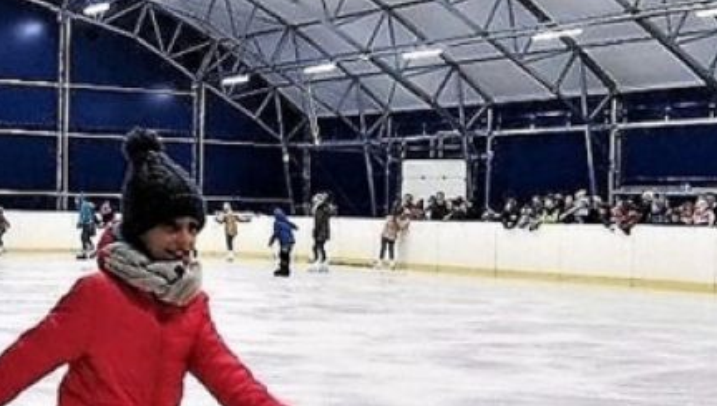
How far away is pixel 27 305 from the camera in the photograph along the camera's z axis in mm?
15472

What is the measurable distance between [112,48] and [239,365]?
3362cm

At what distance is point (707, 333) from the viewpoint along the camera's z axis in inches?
541

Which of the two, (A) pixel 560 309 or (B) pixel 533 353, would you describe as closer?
(B) pixel 533 353

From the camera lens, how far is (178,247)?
112 inches

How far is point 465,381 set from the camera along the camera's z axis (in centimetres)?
940

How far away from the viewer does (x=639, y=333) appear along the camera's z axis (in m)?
13.6

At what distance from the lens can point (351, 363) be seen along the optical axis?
10.3 m

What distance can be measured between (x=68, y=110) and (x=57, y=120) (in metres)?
0.39

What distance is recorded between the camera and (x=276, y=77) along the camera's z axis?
36855 mm

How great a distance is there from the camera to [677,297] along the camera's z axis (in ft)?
65.1

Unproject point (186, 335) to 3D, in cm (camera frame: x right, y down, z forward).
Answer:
(-34, 26, 286)

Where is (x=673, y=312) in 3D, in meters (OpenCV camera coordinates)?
(3.51, 1.24, 16.76)

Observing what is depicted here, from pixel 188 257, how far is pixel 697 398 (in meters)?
6.49

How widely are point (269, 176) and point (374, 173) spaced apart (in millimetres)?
2963

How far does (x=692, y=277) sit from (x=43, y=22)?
18679mm

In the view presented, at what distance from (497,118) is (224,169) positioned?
7.57 m

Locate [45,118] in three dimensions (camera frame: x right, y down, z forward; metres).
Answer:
(-7.45, -2.03, 34.53)

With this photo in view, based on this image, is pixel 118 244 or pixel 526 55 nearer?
pixel 118 244

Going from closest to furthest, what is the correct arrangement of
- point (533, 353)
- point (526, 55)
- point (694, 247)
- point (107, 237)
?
point (107, 237), point (533, 353), point (694, 247), point (526, 55)

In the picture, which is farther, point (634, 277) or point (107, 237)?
point (634, 277)

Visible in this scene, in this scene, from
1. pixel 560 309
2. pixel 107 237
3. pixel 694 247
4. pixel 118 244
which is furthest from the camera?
pixel 694 247

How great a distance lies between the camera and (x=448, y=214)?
1150 inches
